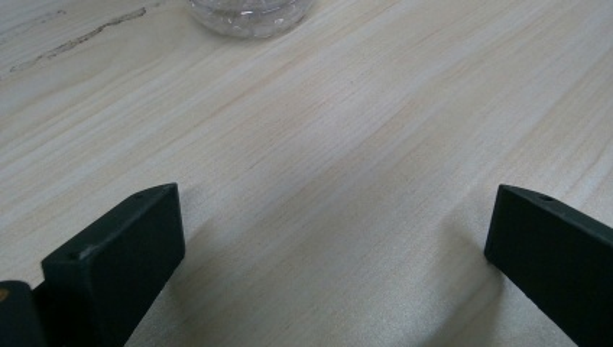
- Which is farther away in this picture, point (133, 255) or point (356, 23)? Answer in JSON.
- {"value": "point (356, 23)"}
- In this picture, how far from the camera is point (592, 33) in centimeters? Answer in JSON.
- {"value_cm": 14.3}
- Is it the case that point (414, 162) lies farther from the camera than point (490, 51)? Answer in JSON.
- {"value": false}
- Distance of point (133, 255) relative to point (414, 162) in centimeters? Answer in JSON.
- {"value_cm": 9.2}
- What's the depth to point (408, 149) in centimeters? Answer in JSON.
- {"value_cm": 11.7}
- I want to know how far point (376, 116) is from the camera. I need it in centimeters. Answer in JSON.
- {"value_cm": 12.3}
